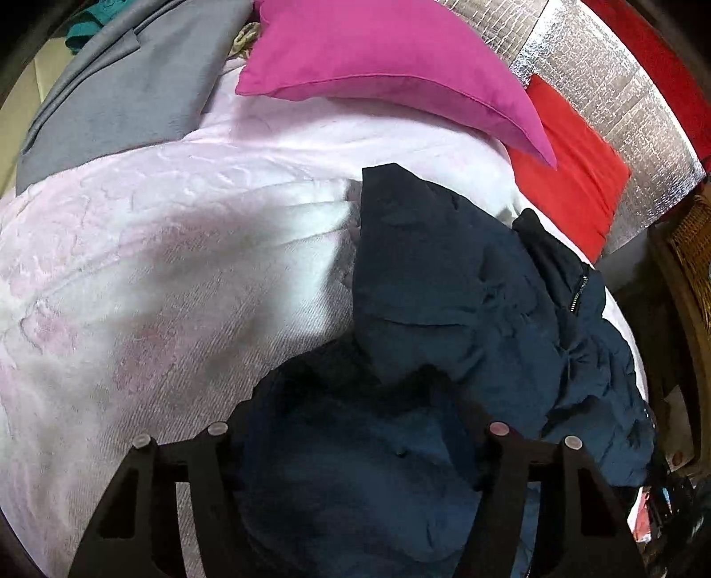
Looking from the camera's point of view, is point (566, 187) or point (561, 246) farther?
point (566, 187)

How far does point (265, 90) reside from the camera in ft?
0.47

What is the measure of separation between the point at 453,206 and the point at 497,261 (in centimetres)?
6.2

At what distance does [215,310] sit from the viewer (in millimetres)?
141

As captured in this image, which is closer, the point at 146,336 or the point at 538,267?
the point at 146,336

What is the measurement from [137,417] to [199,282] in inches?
3.42

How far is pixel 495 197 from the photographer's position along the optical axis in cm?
29.8

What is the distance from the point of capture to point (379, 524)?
10.5 centimetres

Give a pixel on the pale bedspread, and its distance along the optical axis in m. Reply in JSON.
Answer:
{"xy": [178, 249], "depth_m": 0.147}

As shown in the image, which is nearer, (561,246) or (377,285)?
(377,285)

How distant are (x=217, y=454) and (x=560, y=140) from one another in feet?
2.56

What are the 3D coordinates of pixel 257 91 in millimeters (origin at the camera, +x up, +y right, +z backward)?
(153, -69, -143)

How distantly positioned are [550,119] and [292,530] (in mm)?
817

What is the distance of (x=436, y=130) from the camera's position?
0.865 ft

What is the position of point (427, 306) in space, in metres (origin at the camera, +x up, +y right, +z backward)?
(-0.002, 0.043, -0.156)

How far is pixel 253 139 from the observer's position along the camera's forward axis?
232 millimetres

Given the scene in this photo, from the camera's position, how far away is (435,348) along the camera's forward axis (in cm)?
15.3

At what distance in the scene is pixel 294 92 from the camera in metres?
0.15
